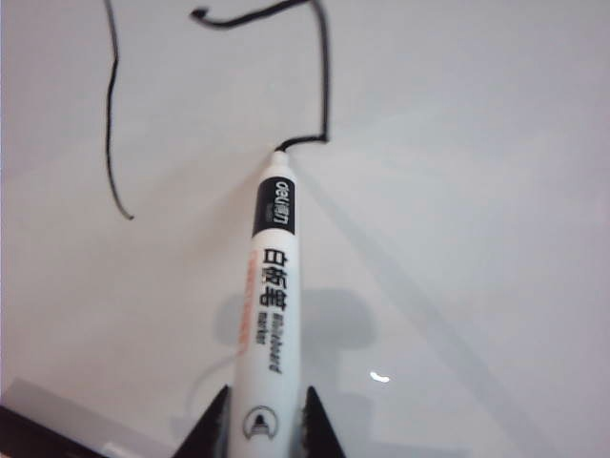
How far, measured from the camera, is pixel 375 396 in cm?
23.3

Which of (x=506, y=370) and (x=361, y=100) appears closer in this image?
(x=361, y=100)

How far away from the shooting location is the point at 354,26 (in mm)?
141

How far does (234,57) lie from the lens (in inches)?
6.36

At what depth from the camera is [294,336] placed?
105 mm

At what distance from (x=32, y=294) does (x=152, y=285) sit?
123 millimetres

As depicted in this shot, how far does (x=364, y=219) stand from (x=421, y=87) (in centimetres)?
5.7

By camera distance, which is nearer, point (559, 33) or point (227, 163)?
point (559, 33)

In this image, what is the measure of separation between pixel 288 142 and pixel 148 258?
0.120 m

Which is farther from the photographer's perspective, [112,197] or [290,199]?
[112,197]

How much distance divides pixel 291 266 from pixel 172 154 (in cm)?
10.3

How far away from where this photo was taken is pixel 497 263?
0.166 m

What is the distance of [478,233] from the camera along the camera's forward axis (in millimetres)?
163

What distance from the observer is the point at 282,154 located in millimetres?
171

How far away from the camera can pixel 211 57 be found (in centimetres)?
16.5

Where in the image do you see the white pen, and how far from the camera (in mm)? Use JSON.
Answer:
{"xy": [271, 286], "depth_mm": 115}

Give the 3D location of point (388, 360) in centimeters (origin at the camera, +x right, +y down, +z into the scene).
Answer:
(3.9, 6.6, 21.5)

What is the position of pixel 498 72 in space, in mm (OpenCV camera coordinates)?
(57, -47, 133)
